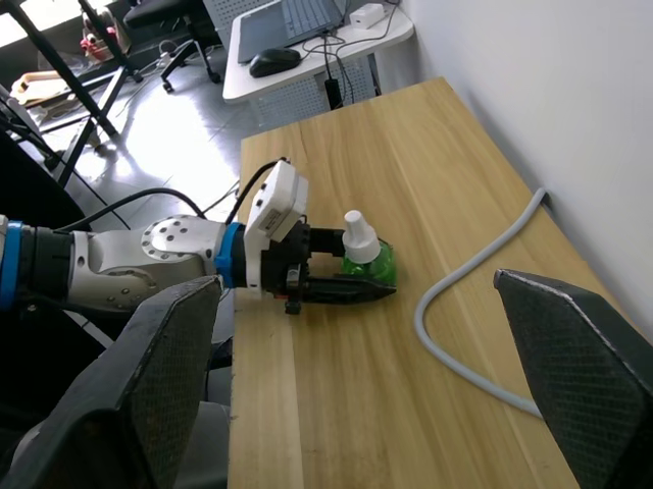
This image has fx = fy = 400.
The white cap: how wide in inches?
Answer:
1.1 inches
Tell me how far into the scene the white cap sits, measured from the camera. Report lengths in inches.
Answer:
13.0 inches
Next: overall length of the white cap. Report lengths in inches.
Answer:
1.8 inches
